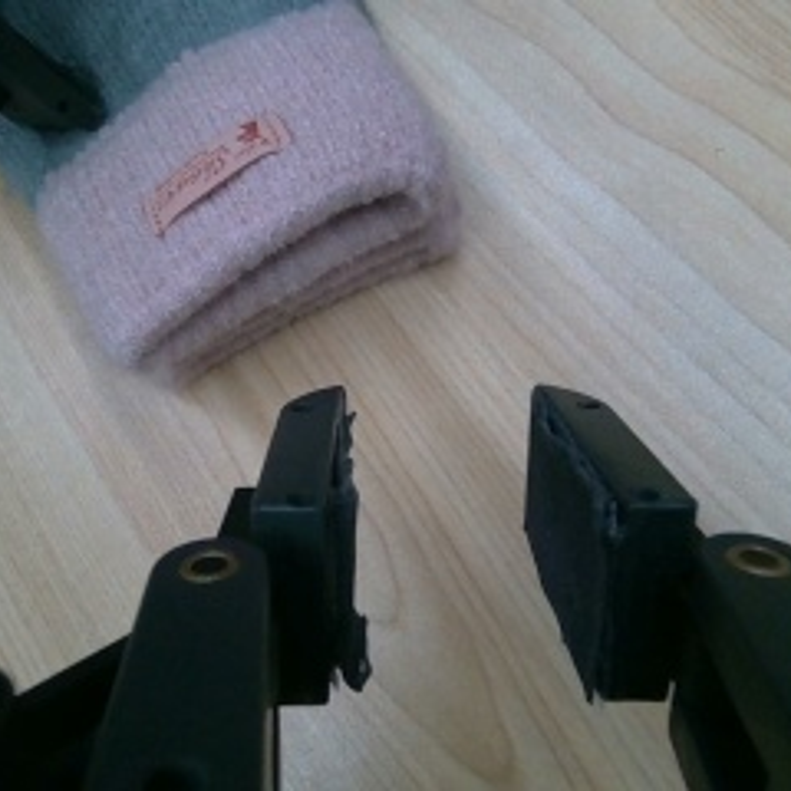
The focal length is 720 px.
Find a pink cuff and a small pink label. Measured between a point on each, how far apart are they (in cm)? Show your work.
Pink cuff: pixel (334, 215), depth ≈ 14.8 cm
Small pink label: pixel (255, 140), depth ≈ 14.5 cm
Difference across the image ≈ 2.2 cm
Depth difference = 14.8 − 14.5 = 0.3 cm
Straight-line distance = √(difference across the image² + depth difference²) = √(2.2² + 0.3²) = 2.2 cm
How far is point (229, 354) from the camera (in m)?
0.164
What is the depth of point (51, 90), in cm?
16.0
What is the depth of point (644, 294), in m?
0.157
